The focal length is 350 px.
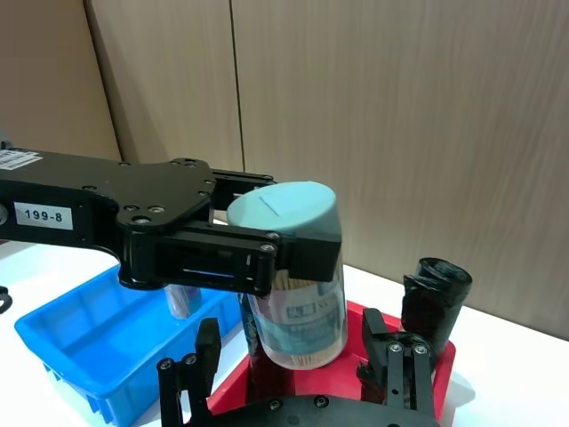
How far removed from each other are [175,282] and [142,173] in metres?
0.060

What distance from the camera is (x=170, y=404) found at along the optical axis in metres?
0.118

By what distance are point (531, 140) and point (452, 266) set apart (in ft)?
0.605

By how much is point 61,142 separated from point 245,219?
2.569ft

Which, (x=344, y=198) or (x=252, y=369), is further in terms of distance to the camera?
(x=344, y=198)

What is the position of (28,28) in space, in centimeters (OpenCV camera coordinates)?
(-48.2, -35.0, 65.7)

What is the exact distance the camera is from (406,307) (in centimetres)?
32.3

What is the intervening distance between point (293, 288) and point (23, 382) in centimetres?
43.9

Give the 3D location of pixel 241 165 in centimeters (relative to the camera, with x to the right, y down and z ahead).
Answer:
(-7.7, -9.1, 65.1)

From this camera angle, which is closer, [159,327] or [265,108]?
[159,327]

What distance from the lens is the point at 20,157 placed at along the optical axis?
14.8cm

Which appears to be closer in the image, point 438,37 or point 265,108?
point 438,37

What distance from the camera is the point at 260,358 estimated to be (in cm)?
29.9

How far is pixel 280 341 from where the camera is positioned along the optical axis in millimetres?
163

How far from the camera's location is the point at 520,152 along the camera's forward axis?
15.40 inches

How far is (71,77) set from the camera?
0.737 metres

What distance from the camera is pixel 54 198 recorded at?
0.128 meters

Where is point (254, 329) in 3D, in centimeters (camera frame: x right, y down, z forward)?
(-2.3, 9.3, 28.2)

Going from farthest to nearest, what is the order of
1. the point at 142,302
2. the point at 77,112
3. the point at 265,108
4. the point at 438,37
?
the point at 77,112 > the point at 265,108 > the point at 142,302 > the point at 438,37

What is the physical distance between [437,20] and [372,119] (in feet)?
0.443

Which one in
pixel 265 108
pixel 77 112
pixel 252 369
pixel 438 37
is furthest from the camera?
pixel 77 112

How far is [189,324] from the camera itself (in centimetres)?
38.6

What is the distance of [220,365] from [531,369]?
1.203 ft
